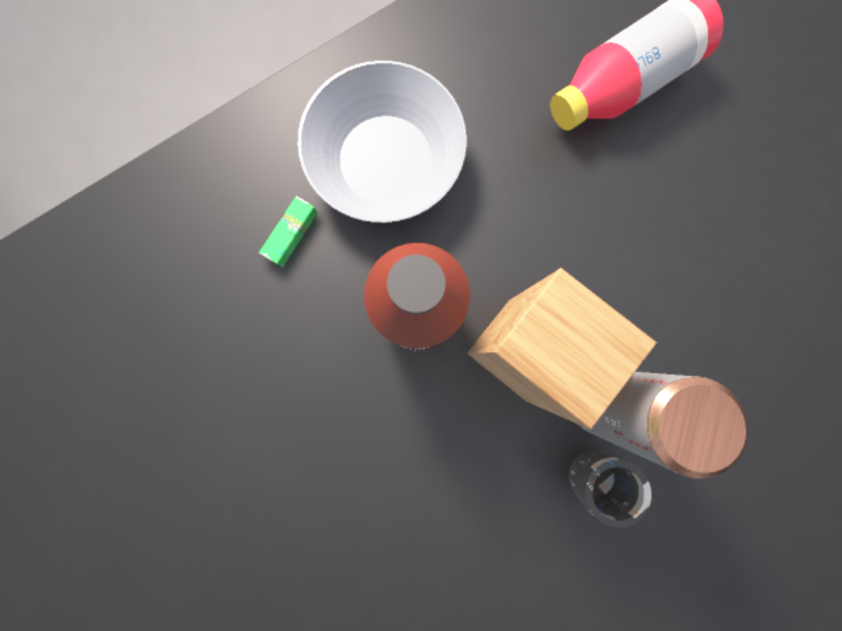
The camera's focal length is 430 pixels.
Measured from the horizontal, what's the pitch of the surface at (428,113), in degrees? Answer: approx. 54°
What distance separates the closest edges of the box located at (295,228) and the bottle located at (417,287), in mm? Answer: approx. 86 millimetres
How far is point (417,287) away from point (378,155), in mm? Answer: approx. 201 millimetres
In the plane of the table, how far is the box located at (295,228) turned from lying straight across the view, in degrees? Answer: approx. 59°
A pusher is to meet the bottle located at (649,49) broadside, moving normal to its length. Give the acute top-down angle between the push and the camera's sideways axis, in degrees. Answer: approx. 57°
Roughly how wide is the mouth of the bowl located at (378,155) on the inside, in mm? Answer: approx. 129 millimetres
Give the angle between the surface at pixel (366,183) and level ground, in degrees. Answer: approx. 0°
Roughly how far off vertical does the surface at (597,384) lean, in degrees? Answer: approx. 90°
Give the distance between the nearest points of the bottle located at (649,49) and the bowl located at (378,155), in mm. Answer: approx. 78 millimetres
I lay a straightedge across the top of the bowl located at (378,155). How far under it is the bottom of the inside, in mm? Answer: approx. 34 millimetres
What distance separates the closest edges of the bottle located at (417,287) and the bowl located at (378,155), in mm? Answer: approx. 36 millimetres
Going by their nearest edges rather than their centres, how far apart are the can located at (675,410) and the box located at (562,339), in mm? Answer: approx. 20 millimetres
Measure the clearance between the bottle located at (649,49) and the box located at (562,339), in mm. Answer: approx. 147 millimetres
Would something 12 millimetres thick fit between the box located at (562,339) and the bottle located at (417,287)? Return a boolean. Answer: true
